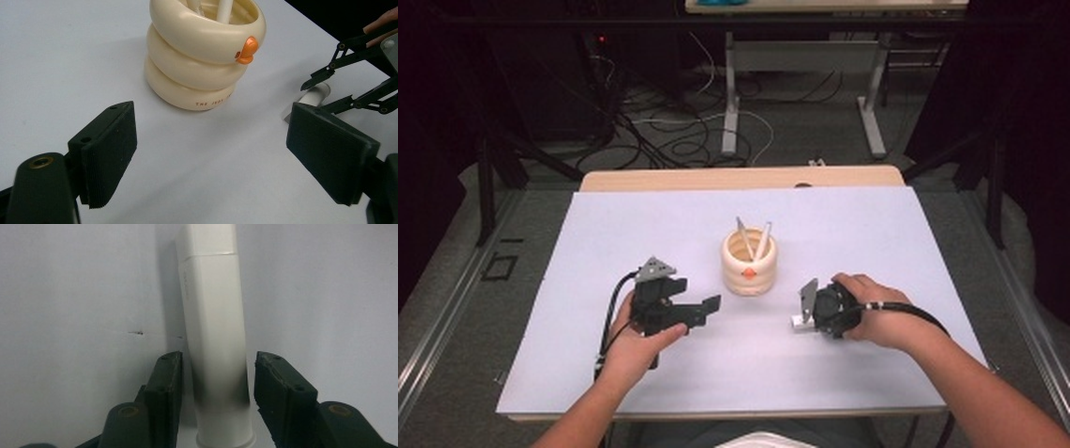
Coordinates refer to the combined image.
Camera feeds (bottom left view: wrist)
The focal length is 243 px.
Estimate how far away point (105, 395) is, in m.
0.10
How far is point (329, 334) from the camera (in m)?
0.13
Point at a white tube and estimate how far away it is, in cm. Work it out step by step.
Pixel: (214, 336)
Edge pixels: (187, 341), (244, 335)
Span in pixels = √((244 − 187)² + (341 − 335)²) = 57 px
Actual span ≈ 2.2 cm
Distance = focal length × actual span ÷ span in pixels = 243 × 2.2 ÷ 57 = 9.4 cm
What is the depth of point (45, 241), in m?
0.09
